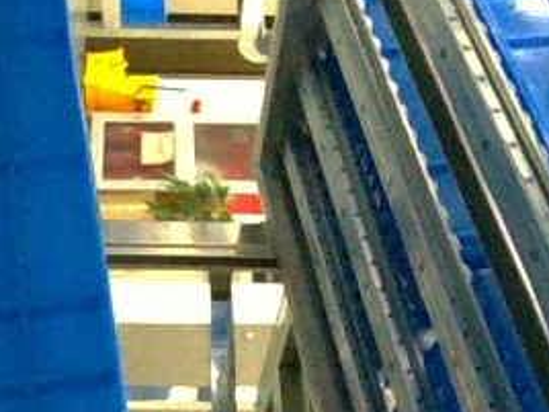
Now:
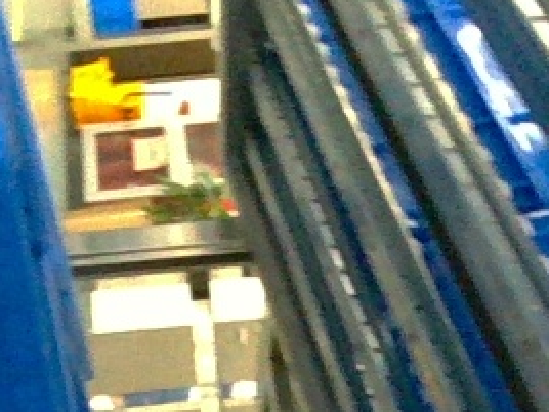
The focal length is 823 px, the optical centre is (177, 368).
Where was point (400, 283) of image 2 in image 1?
[448, 308]
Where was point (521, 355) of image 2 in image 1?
out of view
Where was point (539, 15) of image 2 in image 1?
out of view
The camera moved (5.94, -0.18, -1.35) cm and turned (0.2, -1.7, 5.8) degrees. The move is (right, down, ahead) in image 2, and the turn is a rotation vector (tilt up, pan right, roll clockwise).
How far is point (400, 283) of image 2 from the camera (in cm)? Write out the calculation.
Match in image 1: (448, 308)
Lens distortion: small
Corrected for the turn = (448, 308) rotated by (-0.2, 1.7, -5.8) degrees = (468, 282)
Parallax in x = 468 - 400 = 68 px
Pixels from centre = 468 - 177 = 291 px
Depth = (focal length · move right - pixels from centre · move ahead) / parallax = (823 · 5.94 - 291 · (-1.35)) / 68 = (4888.62 - (-392.85)) / 68 = 5281.47 / 68 = 77.7 cm
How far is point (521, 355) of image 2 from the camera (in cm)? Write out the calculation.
Match in image 1: out of view, so can't triangulate
Depth by eye ≈ 57.5 cm
